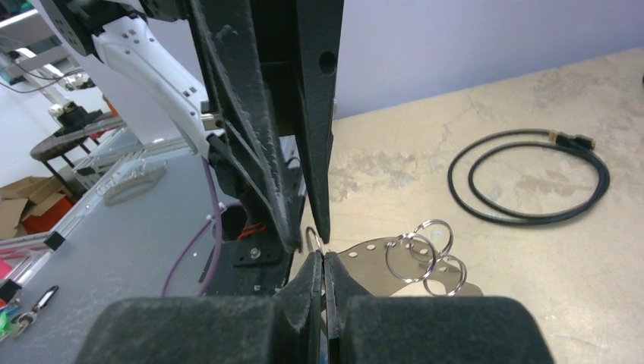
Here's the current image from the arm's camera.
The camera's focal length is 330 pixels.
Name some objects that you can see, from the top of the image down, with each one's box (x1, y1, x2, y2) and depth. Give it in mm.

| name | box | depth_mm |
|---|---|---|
| coiled black cable | [447, 129, 610, 226] | 402 |
| cardboard box | [0, 177, 47, 200] | 2005 |
| cardboard box | [28, 177, 62, 205] | 2000 |
| cardboard box | [21, 193, 72, 234] | 1910 |
| cardboard box | [0, 199, 28, 239] | 1830 |

